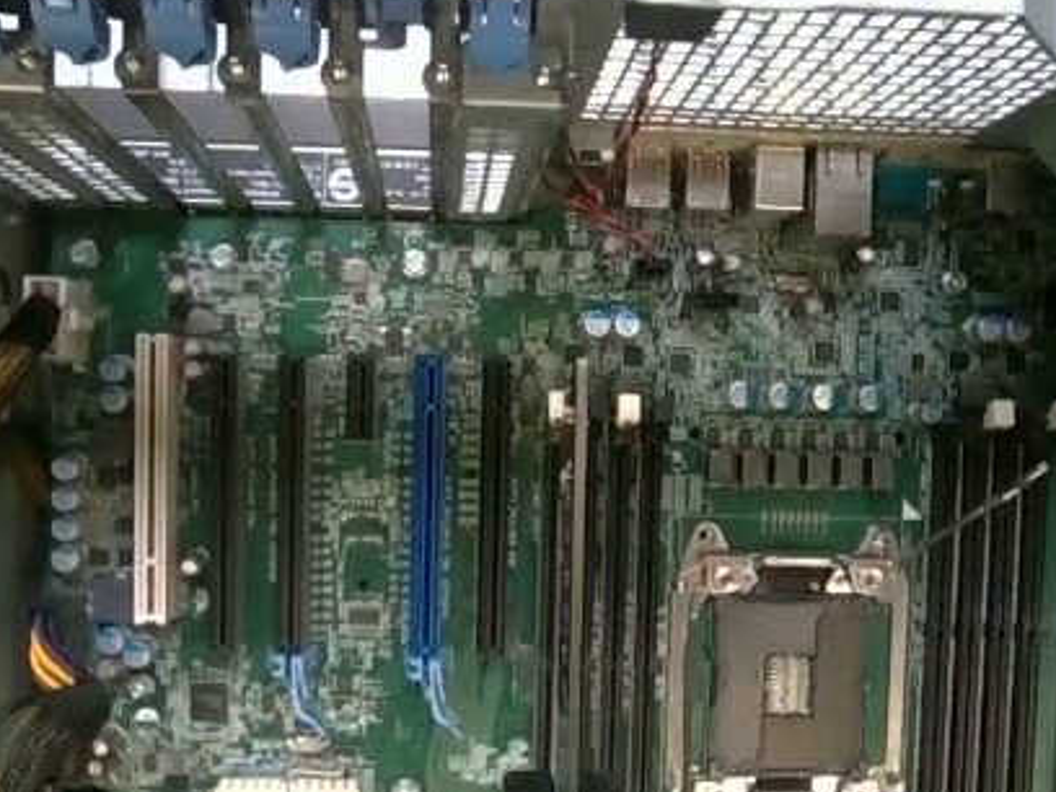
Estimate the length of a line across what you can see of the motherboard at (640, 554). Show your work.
Real span ≈ 31.2 cm
Edge pixels: (47, 565), (1051, 548)
Span in pixels = √((1051 − 47)² + (565 − 548)²) = 1004 px
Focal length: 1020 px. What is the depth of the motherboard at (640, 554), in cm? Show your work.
Depth = focal length × real span ÷ span in pixels = 1020 × 31.2 ÷ 1004 = 31.7 cm
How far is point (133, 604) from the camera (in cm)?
30.9
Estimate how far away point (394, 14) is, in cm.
19.5
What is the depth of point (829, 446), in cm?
32.3
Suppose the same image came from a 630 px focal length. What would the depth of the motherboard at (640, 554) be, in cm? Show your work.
Depth = focal length × real span ÷ span in pixels = 630 × 31.2 ÷ 1004 = 19.6 cm
